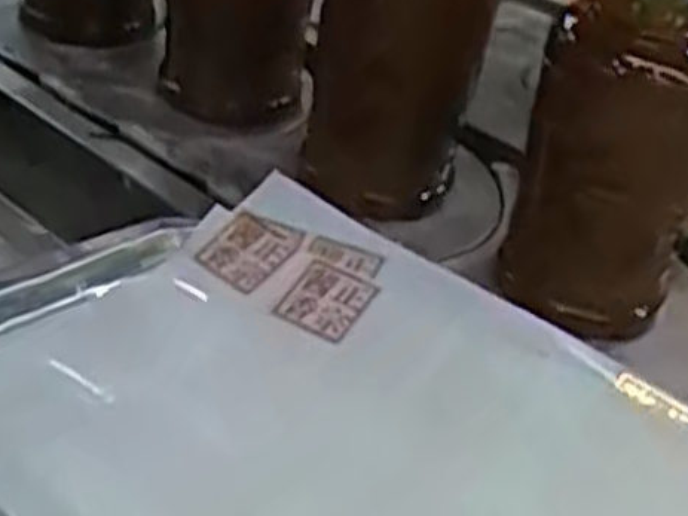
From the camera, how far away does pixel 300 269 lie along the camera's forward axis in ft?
1.55

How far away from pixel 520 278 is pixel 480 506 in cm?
19.5

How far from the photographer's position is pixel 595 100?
487 mm

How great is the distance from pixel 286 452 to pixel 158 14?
1.334 ft

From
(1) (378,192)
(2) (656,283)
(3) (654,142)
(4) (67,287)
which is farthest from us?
(1) (378,192)

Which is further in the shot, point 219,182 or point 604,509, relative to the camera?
point 219,182

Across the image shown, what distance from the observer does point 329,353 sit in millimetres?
448

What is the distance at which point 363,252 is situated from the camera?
478 millimetres

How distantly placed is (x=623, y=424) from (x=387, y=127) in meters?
0.24

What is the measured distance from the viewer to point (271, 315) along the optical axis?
460mm

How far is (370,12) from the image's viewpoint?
0.55 metres

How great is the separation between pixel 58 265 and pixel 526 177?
0.769ft

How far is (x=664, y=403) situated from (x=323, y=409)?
133 mm

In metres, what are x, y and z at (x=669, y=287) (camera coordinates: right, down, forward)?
(0.168, 0.015, 0.559)

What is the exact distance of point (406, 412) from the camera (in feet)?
1.39

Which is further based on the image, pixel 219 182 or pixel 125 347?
pixel 219 182

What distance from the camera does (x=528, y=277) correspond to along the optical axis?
0.56 meters

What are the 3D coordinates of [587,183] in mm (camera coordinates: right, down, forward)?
(114, -35, 506)

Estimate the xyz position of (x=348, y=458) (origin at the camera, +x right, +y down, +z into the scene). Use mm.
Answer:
(2, 73, 400)

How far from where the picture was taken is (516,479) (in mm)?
394

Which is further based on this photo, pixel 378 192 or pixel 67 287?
pixel 378 192

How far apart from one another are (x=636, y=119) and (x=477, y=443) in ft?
0.55

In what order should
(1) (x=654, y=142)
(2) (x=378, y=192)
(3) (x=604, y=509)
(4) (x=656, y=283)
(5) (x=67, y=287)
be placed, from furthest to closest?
(2) (x=378, y=192)
(4) (x=656, y=283)
(1) (x=654, y=142)
(5) (x=67, y=287)
(3) (x=604, y=509)
